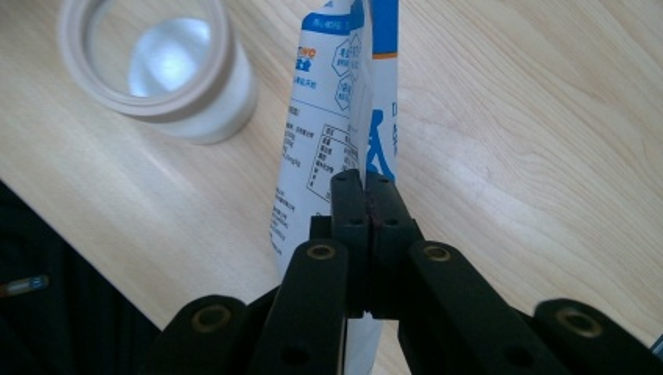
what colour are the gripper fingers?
The gripper fingers are black.
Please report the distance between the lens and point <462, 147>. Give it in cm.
26.2 cm.
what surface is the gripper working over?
It's a light wood-grain tabletop.
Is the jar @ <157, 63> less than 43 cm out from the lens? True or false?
True.
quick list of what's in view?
printed packet, round container, black gripper, pen-like object, tabletop
